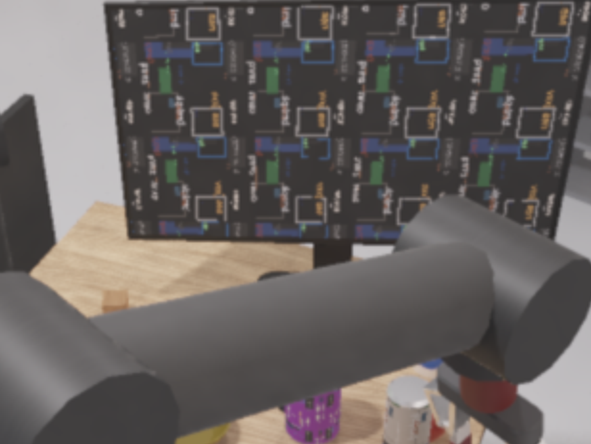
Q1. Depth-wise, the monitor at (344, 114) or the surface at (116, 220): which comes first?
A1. monitor at (344, 114)

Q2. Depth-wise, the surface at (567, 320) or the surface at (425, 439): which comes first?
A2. surface at (567, 320)

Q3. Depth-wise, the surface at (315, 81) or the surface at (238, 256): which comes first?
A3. surface at (315, 81)

